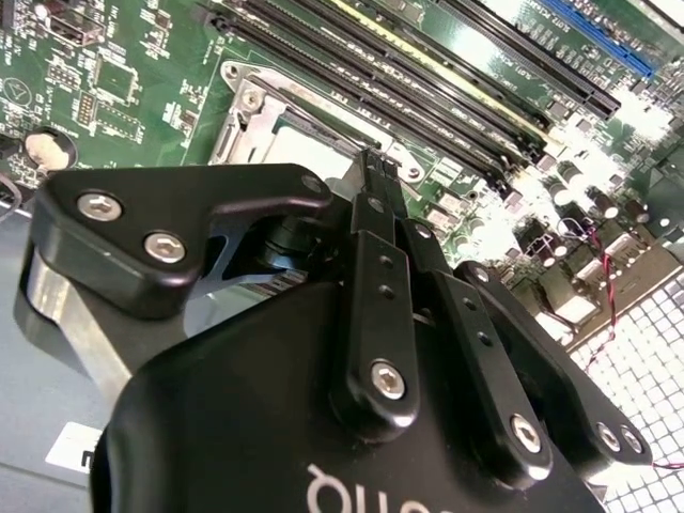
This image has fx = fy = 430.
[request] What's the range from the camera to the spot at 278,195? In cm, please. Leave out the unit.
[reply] 10.6
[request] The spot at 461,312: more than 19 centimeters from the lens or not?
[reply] no
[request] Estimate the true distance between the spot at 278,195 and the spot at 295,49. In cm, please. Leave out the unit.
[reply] 9.8
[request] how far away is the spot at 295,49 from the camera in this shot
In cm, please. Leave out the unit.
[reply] 17.5
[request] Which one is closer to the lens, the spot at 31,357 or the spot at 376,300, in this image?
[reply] spot at 376,300
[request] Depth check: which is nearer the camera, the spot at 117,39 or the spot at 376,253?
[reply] spot at 376,253
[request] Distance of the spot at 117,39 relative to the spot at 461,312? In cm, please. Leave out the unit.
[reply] 18.2
